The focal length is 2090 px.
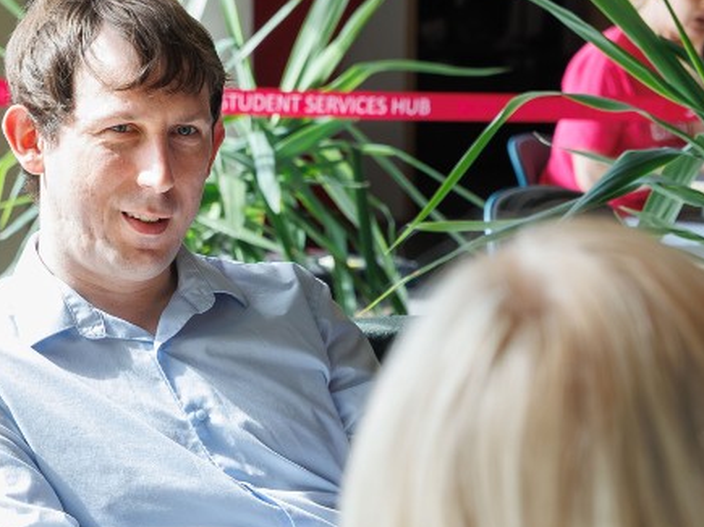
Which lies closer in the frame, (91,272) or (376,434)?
(376,434)

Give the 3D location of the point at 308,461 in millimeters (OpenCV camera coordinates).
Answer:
(-52, 237, 2497)

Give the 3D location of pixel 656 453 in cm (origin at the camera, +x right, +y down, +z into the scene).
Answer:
(13, 8, 88)

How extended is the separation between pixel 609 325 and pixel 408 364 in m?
0.09

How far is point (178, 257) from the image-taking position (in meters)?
2.54

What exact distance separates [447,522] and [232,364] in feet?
5.26

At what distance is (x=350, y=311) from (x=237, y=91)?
1.84 ft

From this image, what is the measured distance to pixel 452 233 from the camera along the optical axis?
360 cm

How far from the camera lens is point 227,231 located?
385cm

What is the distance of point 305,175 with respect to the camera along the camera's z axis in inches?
159

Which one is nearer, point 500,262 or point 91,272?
point 500,262

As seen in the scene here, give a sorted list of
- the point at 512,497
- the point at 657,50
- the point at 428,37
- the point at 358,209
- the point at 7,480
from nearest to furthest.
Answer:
the point at 512,497, the point at 7,480, the point at 657,50, the point at 358,209, the point at 428,37

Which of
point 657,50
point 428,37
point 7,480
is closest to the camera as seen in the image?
point 7,480

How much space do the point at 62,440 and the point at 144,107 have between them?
0.39m

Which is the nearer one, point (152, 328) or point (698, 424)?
point (698, 424)

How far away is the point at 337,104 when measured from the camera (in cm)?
422

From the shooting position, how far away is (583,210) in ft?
11.0

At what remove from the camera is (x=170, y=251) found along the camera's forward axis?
243cm

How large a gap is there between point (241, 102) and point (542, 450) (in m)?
3.36

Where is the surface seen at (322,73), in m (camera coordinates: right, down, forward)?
(-0.06, -0.39, 4.33)

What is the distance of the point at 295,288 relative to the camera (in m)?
2.60

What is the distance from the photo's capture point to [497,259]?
95 cm

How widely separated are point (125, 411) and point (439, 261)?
1082 millimetres
